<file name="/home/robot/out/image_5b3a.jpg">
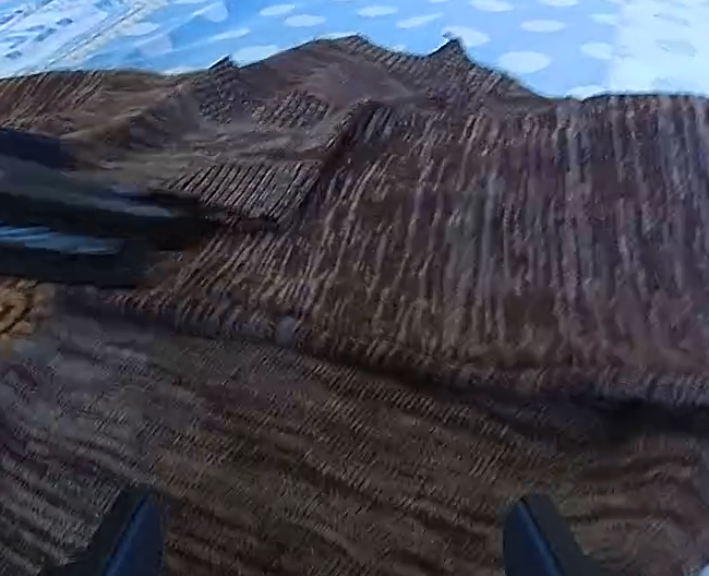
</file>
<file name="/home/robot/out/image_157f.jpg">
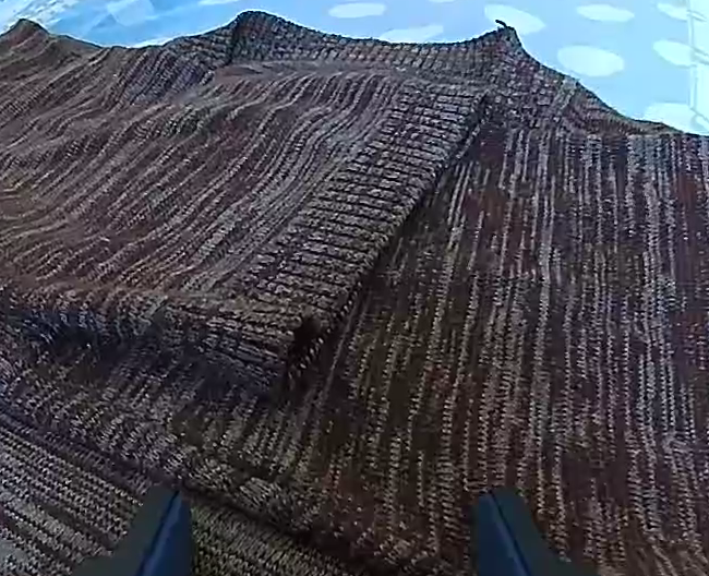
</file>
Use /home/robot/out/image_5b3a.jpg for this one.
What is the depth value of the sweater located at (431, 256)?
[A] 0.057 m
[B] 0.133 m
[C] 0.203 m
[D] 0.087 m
[C] 0.203 m
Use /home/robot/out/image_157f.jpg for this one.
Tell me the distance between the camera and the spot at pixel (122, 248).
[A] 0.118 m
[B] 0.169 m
[B] 0.169 m
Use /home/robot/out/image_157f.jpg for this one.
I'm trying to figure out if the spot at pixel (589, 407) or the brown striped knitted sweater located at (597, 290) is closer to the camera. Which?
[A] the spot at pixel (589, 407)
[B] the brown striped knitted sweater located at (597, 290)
[A] the spot at pixel (589, 407)
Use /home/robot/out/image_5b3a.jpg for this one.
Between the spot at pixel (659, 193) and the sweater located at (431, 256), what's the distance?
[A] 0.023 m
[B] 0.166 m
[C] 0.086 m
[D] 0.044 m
[C] 0.086 m
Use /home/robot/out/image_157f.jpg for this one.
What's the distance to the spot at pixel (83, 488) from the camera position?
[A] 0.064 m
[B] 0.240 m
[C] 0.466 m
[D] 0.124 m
[D] 0.124 m
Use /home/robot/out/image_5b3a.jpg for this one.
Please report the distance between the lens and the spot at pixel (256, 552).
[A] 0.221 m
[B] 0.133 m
[B] 0.133 m
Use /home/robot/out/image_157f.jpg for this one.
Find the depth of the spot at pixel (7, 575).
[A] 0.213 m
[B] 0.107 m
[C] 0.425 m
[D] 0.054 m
[B] 0.107 m
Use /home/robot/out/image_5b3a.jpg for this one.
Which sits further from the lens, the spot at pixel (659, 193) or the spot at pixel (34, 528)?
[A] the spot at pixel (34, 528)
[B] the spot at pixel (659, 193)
[B] the spot at pixel (659, 193)
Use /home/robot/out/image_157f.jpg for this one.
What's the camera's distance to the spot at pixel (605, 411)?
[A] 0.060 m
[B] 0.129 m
[B] 0.129 m
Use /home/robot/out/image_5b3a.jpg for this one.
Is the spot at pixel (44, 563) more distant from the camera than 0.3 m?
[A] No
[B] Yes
[A] No
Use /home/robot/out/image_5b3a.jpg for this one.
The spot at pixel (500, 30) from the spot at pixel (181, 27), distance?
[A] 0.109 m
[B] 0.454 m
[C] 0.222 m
[C] 0.222 m
